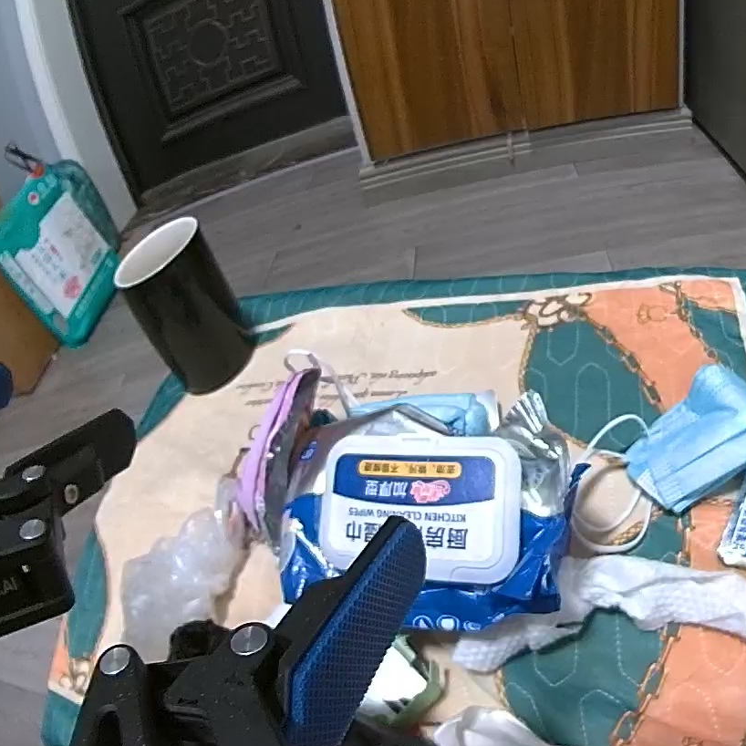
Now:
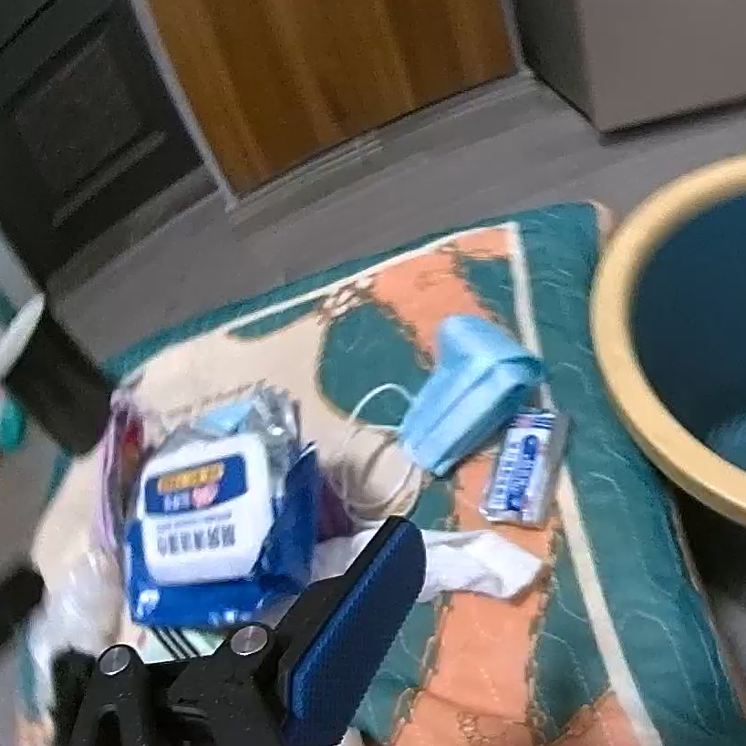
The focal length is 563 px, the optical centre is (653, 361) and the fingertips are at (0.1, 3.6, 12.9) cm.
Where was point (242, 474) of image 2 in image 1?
[488, 480]
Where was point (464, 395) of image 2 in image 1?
[722, 444]
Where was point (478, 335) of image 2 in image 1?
[736, 389]
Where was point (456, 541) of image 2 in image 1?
[700, 578]
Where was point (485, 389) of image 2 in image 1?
out of view
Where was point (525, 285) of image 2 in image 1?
out of view
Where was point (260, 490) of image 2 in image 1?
[508, 500]
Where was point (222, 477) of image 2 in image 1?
[459, 477]
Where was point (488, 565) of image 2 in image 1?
[734, 605]
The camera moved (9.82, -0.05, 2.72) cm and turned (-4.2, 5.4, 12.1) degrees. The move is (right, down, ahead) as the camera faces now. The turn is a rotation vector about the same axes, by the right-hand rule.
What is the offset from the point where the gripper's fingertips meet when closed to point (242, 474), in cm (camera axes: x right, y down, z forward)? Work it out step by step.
In image 1: (488, 480)
Lens distortion: too large to triangulate
Estimated depth ≈ 19.0 cm
Right of the camera ≈ -17.6 cm
Down from the camera ≈ 4.8 cm
Offset = (right, down, depth) - fingertips = (-17.6, 4.8, 19.0) - (0.1, 3.6, 12.9) = (-17.7, 1.2, 6.1) cm
Between the fingers? no
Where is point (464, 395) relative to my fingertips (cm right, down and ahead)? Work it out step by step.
In image 1: (722, 444)
Lens distortion: small
Corrected for the turn = (722, 444) rotated by (4.2, -5.4, -12.1) degrees = (680, 392)
Shift in x = 680 - 464 = 216 px
Pixels from centre = 680 - 653 = 27 px
Depth = (focal length * move right - pixels from centre * move ahead) / shift = (563 * 9.82 - 27 * 2.72) / 216 = (5528.66 - 73.44) / 216 = 5455.22 / 216 = 25.3 cm
Right of the camera ≈ -8.8 cm
Down from the camera ≈ 1.6 cm
Offset = (right, down, depth) - fingertips = (-8.8, 1.6, 25.3) - (0.1, 3.6, 12.9) = (-8.9, -2.0, 12.4) cm
Between the fingers? no
